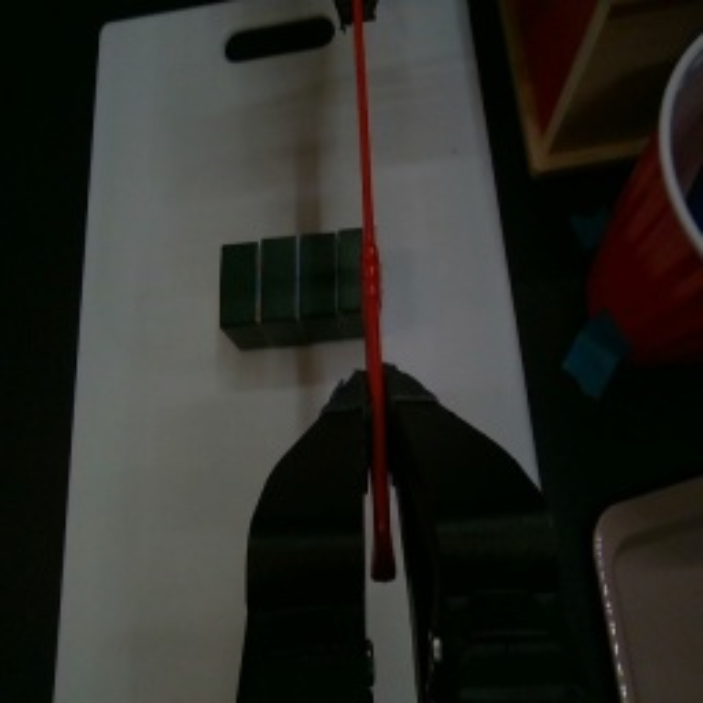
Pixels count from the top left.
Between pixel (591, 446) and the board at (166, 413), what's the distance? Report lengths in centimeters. about 23.7cm
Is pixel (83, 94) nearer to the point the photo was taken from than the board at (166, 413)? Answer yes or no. no
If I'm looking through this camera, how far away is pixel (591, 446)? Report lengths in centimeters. about 22.7cm
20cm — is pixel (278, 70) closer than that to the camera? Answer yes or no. no
